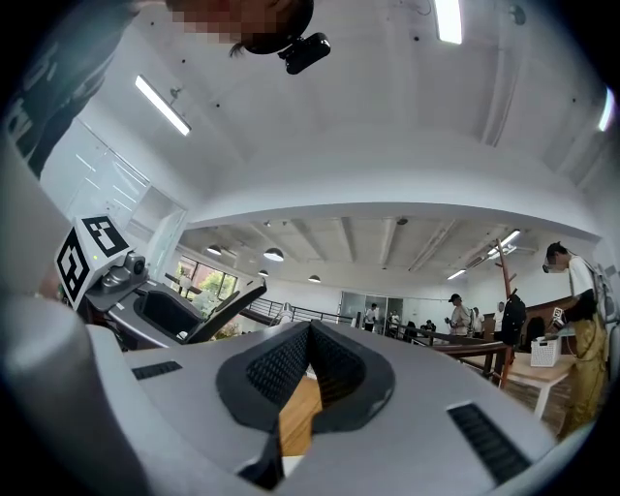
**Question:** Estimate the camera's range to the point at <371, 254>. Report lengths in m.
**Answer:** ~5.46 m

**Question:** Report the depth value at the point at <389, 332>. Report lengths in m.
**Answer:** ~5.02 m

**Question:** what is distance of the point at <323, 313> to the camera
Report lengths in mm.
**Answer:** ~6299 mm

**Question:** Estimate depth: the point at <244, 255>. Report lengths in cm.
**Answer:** ~666 cm

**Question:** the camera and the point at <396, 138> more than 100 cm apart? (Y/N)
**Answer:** Y

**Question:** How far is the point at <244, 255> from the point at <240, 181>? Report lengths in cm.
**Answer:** ~496 cm

